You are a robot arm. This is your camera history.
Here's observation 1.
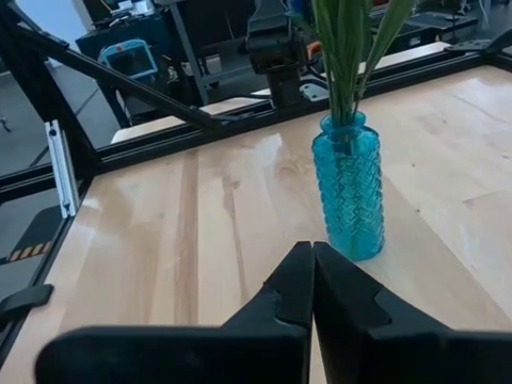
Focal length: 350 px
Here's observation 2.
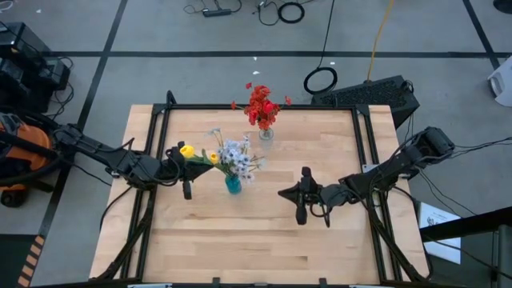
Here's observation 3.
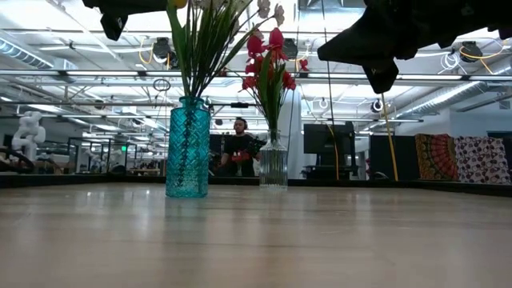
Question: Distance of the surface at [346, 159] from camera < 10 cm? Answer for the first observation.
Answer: no

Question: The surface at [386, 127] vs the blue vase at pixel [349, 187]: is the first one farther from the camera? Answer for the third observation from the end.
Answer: yes

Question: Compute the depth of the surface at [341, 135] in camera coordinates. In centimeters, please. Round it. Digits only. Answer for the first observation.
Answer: 24

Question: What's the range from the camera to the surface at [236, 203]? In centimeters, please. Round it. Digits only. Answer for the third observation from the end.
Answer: 44

